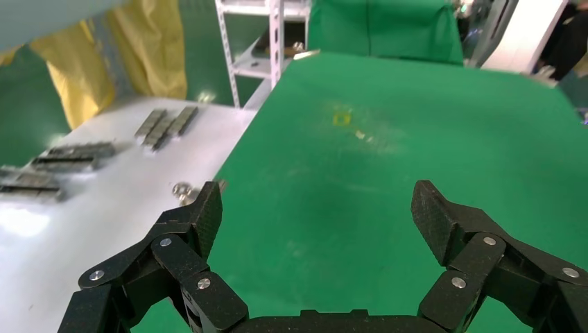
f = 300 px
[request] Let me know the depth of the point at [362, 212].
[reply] approx. 41.6 centimetres
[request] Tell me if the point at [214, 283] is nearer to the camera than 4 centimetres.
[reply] no
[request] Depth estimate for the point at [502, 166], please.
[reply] approx. 48.2 centimetres
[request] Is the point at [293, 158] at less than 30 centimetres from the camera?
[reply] no
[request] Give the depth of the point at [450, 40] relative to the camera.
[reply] approx. 119.7 centimetres
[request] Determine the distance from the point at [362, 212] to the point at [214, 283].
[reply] approx. 34.9 centimetres
